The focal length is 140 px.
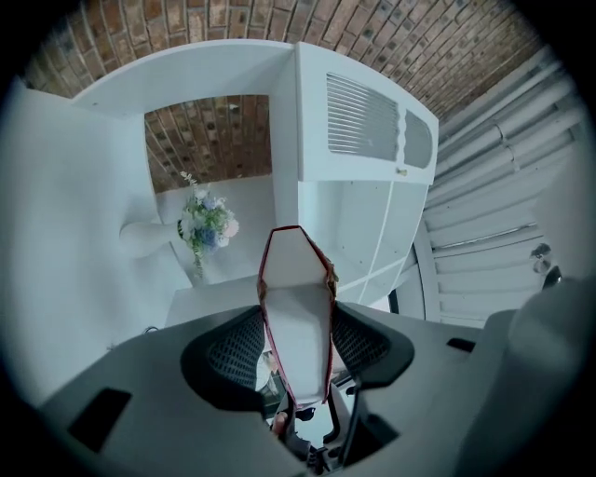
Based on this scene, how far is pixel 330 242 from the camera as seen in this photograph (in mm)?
767

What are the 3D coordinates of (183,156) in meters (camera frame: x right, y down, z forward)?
(-0.639, -0.445, 0.605)

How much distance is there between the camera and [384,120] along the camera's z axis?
293 mm

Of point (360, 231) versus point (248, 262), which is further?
point (248, 262)

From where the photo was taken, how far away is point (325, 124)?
245mm

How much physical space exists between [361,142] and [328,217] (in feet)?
1.381

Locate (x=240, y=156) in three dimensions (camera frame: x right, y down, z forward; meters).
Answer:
(-0.360, -0.502, 0.793)

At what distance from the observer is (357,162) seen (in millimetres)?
309

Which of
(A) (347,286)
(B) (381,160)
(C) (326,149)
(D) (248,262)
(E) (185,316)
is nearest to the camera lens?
(C) (326,149)

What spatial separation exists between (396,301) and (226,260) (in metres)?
2.057

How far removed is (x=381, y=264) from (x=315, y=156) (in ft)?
2.052

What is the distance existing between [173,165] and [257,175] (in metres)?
0.584

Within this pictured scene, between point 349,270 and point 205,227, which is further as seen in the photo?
point 349,270

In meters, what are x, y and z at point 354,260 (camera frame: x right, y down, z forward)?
(0.279, 0.121, 0.657)

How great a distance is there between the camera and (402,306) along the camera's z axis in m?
1.497

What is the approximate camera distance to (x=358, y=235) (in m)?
0.607

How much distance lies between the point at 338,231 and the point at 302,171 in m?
0.524

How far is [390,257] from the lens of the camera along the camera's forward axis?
69.6 centimetres

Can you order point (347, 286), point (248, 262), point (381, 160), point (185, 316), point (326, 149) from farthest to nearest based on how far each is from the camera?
point (248, 262) > point (347, 286) > point (185, 316) > point (381, 160) > point (326, 149)

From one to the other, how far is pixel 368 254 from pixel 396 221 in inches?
13.54

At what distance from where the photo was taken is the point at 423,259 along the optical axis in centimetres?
130.2

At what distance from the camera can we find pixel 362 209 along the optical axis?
0.551 meters

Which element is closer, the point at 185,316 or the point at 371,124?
the point at 371,124
